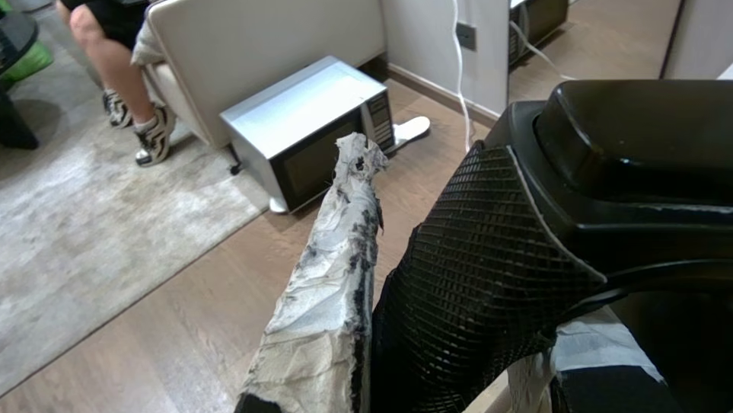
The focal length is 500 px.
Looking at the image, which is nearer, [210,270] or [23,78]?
[210,270]

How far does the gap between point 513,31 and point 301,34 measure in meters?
0.838

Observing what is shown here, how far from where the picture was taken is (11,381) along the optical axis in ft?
5.029

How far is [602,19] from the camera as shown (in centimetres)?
225.4

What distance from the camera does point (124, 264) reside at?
1.789 metres

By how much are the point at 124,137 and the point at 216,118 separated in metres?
0.810

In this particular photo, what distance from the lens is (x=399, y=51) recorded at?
2104 millimetres

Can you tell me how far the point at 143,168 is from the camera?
7.152 ft

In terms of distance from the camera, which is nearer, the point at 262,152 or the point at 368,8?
the point at 262,152

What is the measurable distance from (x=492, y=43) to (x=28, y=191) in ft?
6.717

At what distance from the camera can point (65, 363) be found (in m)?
1.542

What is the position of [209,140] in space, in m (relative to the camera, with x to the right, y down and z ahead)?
(-0.588, -0.246, 1.883)

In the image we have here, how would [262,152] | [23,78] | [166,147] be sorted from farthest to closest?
[23,78] > [166,147] > [262,152]

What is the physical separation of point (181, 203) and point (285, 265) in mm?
593

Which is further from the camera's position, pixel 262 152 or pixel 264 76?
pixel 264 76

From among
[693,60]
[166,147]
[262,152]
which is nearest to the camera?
[693,60]

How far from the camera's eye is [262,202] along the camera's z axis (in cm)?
187.9

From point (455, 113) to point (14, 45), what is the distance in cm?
204.6

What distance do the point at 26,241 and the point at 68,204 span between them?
0.212 meters

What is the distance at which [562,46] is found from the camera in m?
2.165

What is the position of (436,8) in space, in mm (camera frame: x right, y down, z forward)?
(252, -707, 1764)

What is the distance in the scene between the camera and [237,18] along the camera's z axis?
167.9cm

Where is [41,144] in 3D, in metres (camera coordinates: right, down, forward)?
(-1.591, -0.303, 2.467)
